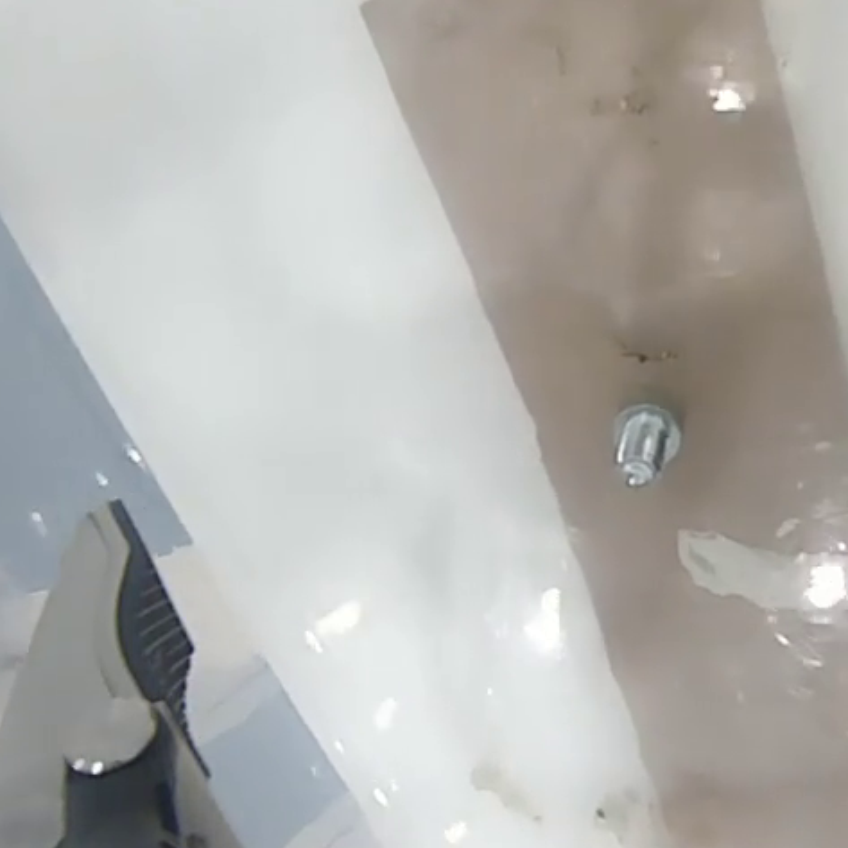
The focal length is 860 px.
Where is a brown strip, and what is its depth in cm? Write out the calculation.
Position in the image: (639, 241)
Edges: (544, 460), (840, 351)
Apparent size = sqrt((840 - 544)^2 + (460 - 351)^2) = 315 px
True size: about 5.7 cm
Depth = focal length * true size / apparent size = 860 * 5.7 / 315 = 15.6 cm
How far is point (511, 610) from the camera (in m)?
0.189
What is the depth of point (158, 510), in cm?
19.5
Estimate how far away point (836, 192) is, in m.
0.135
